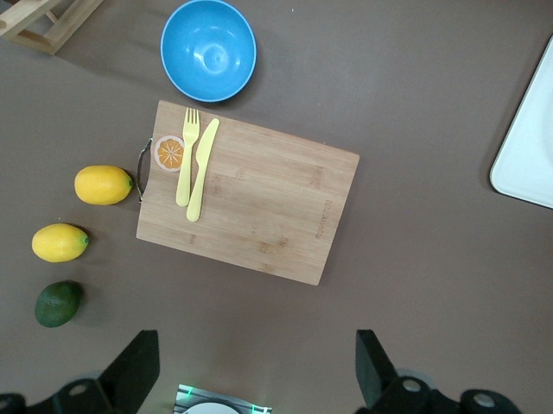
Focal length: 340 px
### Camera-to-point at column 49, row 66 range? Tell me briefly.
Somewhere near 0.523 m.

### What depth does the camera see the point at column 138, row 146 at? Tell me briefly.
The depth is 0.549 m.

### I want to know how far the point at column 232, row 97 is from the camera. Tell me briefly.
It's 0.532 m away.

### Let me check the distance from the point at column 232, row 97 to the point at column 423, row 28. Tell me briefly.
They're about 0.309 m apart.

### camera to the point at column 423, row 28 distance pls
Tell me briefly.
The point at column 423, row 28 sits about 0.501 m away.

